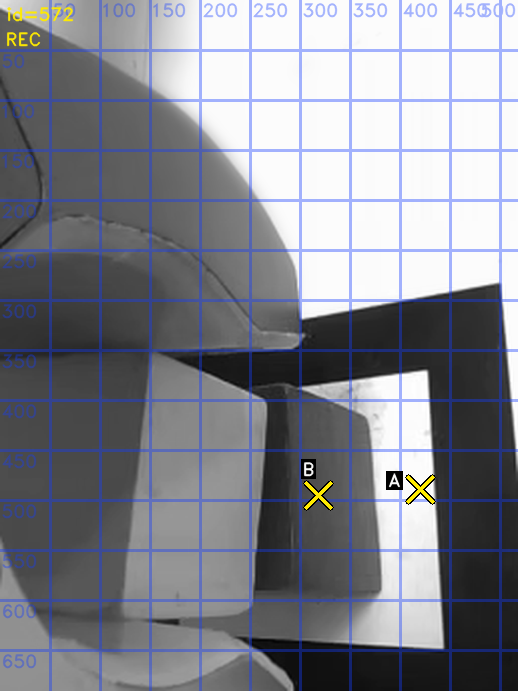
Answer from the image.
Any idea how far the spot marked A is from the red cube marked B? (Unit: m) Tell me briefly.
Roughly 0.030 m in a straight line.
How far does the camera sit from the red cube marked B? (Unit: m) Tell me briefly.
About 0.162 m.
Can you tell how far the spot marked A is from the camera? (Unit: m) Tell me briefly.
Roughly 0.180 m.
